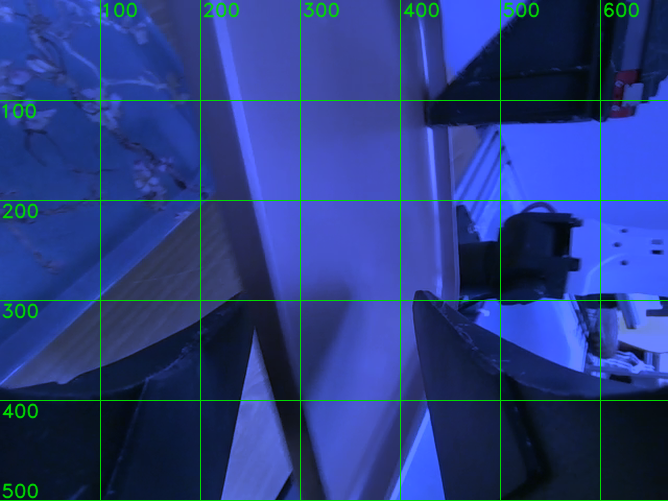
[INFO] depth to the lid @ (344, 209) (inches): 5.7
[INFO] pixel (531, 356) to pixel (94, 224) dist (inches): 9.4
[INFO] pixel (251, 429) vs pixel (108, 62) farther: pixel (251, 429)
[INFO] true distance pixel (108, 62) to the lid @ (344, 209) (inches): 8.1
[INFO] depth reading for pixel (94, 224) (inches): 9.3
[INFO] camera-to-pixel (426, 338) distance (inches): 5.2
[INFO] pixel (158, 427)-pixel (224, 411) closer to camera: pixel (158, 427)
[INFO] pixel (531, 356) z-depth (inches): 3.5
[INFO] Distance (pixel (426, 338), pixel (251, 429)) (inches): 8.6
